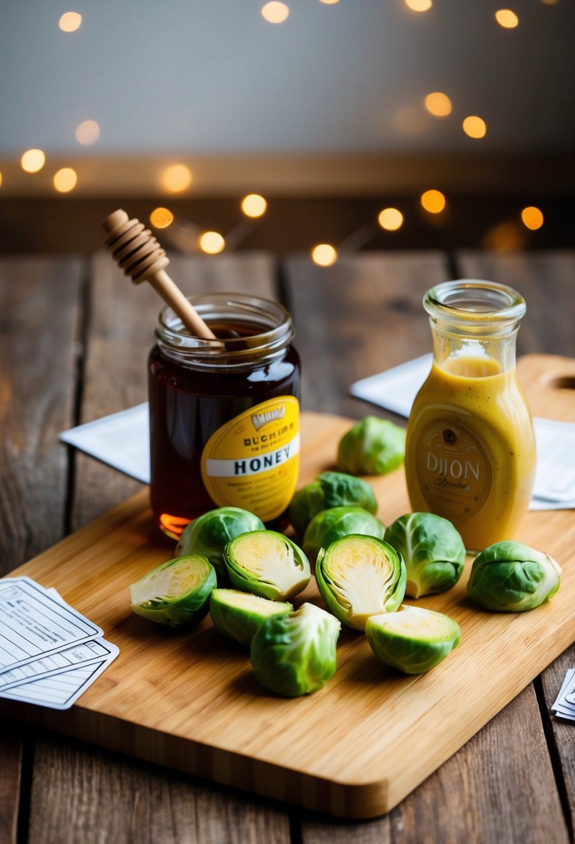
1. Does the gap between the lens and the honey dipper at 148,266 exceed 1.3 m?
no
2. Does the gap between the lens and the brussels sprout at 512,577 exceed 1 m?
no
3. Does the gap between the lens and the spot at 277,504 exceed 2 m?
no
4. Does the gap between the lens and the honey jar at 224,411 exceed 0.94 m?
no
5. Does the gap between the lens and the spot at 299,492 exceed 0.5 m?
yes
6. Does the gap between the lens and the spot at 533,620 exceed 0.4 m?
yes
